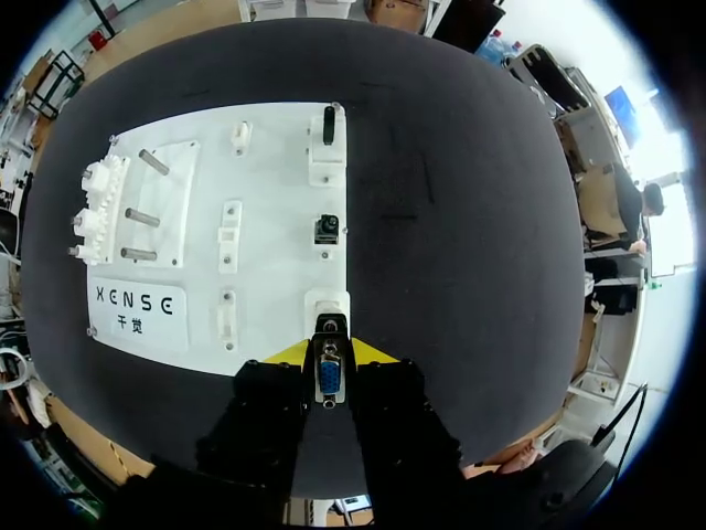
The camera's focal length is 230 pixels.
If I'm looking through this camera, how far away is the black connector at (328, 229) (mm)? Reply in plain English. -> The black connector at (328, 229) lies at roughly 159 millimeters from the camera.
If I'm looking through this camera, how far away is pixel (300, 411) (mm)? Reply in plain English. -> Pixel (300, 411) lies at roughly 63 millimeters from the camera.
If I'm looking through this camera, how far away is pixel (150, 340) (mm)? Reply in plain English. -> Pixel (150, 340) lies at roughly 154 millimeters from the camera.
